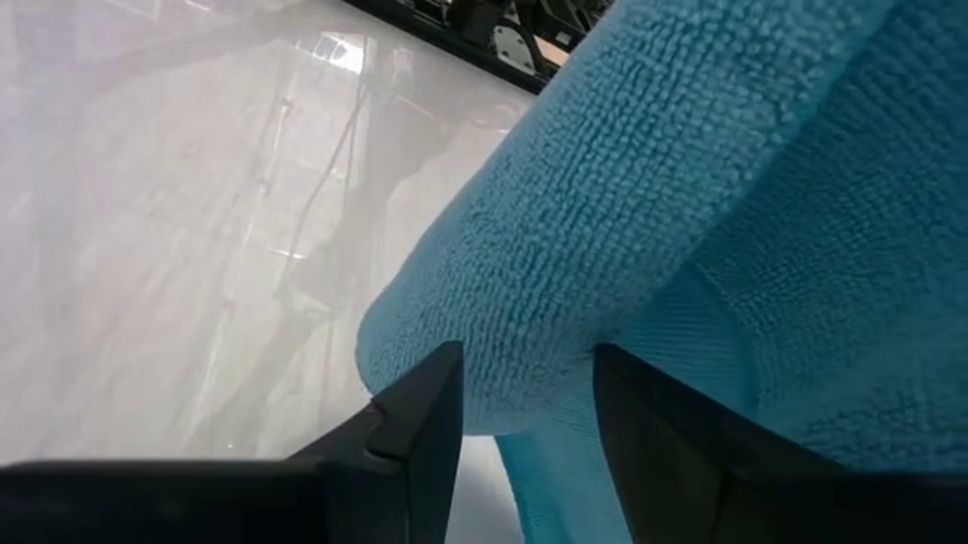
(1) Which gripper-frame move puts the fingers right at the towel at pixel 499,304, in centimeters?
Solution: To get to the towel at pixel 499,304: 0.8 cm to the left, 1.2 cm up and 0.2 cm forward.
